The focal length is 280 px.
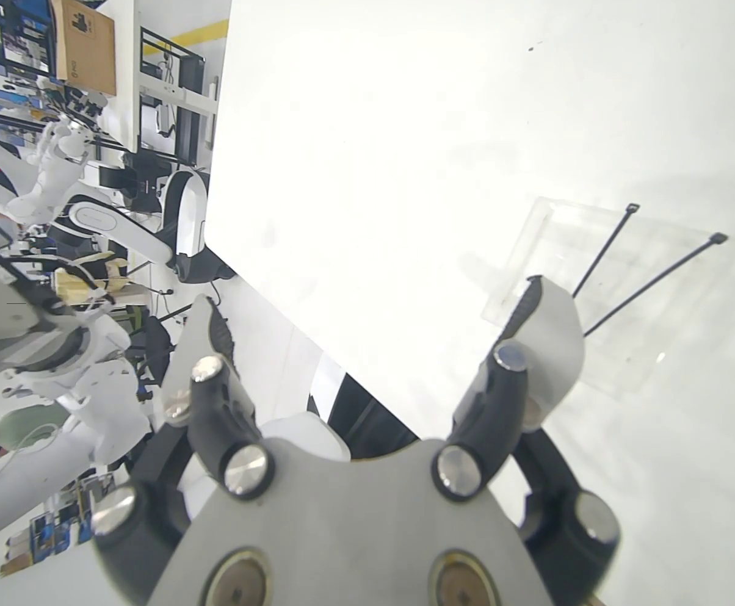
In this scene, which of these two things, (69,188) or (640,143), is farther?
(69,188)

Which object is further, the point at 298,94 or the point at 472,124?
the point at 298,94

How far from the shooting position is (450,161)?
0.24 metres

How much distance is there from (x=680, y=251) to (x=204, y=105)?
2259 millimetres

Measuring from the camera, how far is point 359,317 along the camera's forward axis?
0.36 meters

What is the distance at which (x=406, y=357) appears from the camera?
31.7cm

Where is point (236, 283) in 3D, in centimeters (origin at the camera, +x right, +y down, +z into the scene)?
(-96.8, -15.8, 204.9)

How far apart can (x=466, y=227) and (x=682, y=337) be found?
15.9 cm

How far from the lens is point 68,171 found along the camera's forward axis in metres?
1.08

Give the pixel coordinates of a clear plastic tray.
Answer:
(534, 230)

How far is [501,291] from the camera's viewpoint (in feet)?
0.76

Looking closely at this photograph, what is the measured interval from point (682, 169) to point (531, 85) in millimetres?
115

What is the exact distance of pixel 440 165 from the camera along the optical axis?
0.818 feet

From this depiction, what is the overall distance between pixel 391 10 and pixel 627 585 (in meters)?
0.54

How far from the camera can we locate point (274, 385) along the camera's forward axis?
1936 millimetres

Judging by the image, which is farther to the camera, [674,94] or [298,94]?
[298,94]

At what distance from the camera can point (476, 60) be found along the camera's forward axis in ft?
0.69

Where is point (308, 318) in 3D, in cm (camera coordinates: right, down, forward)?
(-9.1, 2.1, 43.6)
